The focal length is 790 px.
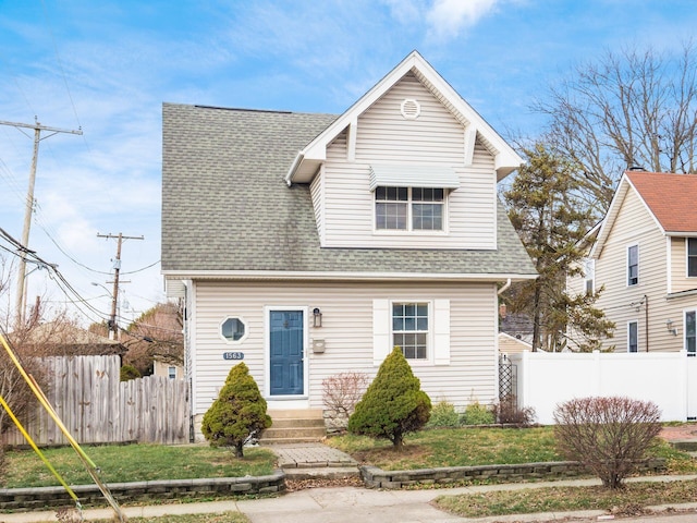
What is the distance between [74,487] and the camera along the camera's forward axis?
10.2m

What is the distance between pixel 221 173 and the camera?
18.3 meters

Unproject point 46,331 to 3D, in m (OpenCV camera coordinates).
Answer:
(-6.53, 1.52, 17.05)

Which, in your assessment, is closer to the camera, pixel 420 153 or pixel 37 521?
pixel 37 521

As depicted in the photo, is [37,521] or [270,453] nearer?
[37,521]

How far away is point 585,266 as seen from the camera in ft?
108

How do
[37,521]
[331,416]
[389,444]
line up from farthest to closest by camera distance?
1. [331,416]
2. [389,444]
3. [37,521]

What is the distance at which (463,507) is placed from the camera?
384 inches

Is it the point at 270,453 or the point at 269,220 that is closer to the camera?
the point at 270,453

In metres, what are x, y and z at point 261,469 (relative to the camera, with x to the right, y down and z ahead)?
(-1.26, 3.01, 11.47)

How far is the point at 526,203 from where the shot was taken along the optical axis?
23.5 meters

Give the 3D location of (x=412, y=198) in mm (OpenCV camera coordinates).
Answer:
(1427, -1403, 17688)

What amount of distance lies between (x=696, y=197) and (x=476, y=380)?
39.9ft

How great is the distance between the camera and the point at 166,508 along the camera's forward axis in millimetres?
9930

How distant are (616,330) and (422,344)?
12552 mm

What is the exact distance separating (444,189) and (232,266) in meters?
5.13

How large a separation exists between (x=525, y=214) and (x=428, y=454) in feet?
41.6

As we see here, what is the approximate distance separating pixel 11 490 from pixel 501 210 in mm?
13136

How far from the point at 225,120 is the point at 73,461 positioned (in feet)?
33.9

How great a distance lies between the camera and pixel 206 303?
637 inches

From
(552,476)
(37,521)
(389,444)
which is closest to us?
(37,521)

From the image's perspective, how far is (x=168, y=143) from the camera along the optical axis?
62.1 feet

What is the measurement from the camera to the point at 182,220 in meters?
16.8
